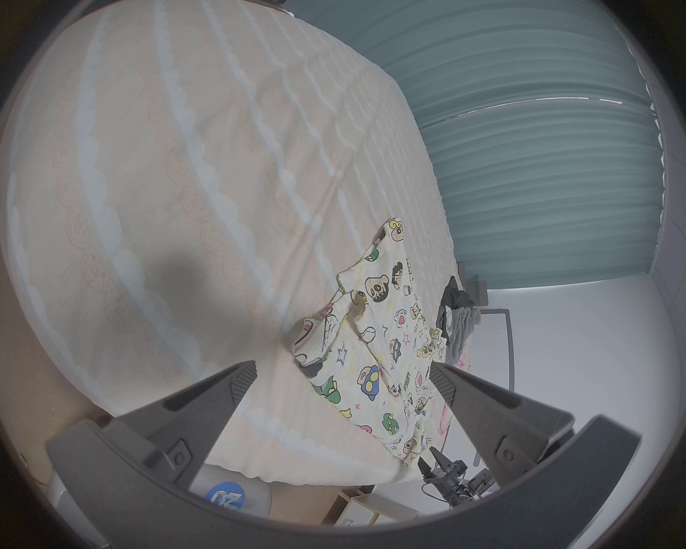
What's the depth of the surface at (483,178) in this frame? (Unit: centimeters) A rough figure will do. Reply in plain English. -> In this image, the depth of the surface at (483,178) is roughly 107 centimeters.
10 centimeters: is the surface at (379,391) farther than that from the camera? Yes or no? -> Yes
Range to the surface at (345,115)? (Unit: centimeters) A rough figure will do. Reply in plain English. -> Seen from the camera, the surface at (345,115) lies at a depth of 27 centimeters.
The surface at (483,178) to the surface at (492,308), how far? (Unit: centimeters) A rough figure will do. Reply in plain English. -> The actual distance between the surface at (483,178) and the surface at (492,308) is close to 120 centimeters.
